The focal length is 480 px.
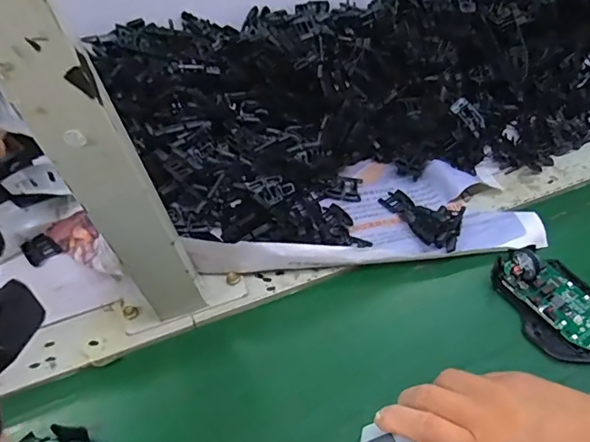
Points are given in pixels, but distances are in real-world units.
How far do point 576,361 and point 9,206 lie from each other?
1.607 ft

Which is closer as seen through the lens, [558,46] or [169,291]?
[169,291]

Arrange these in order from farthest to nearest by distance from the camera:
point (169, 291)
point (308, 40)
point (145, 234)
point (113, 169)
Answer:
point (308, 40), point (169, 291), point (145, 234), point (113, 169)

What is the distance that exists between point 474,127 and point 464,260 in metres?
0.168

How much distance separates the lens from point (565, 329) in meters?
0.335

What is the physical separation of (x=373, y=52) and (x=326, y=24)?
2.24 inches

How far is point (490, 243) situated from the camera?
0.407m

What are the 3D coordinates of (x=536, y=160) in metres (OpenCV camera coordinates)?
(0.255, -0.064, 0.474)

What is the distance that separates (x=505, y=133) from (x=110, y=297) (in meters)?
0.427

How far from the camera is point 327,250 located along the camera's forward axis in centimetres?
40.2

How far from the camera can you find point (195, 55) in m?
0.522

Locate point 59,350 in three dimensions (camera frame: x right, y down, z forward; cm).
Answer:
(-17.7, 10.2, 39.9)

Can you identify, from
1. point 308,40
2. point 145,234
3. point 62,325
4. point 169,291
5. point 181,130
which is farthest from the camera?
point 308,40

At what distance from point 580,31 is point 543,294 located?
381 millimetres

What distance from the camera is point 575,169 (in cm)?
47.3

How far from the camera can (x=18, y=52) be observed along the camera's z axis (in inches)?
9.81

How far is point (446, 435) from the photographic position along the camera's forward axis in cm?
24.6

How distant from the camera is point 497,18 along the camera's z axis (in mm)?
542

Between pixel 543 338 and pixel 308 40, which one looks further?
pixel 308 40

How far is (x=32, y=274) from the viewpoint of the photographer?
0.461m

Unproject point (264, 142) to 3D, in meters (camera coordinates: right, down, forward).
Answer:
(-0.026, -0.078, 0.515)

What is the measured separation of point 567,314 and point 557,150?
0.717ft

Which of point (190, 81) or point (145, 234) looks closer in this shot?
point (145, 234)
